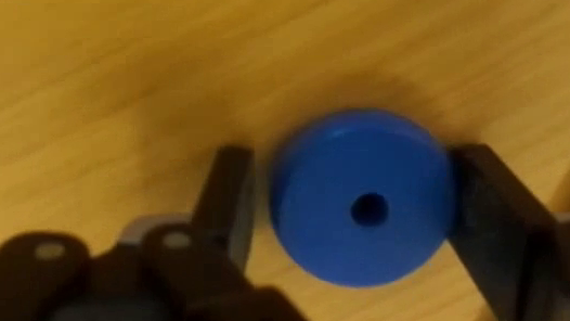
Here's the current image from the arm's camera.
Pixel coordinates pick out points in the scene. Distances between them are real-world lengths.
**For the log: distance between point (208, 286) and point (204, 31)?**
It's about 58 mm.

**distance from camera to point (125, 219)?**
166 mm from the camera.

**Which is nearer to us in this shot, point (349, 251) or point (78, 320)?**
Closer: point (78, 320)

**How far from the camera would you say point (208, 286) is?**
113 mm.

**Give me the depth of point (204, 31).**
Roughly 152 mm.

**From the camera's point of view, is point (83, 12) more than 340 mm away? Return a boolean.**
False

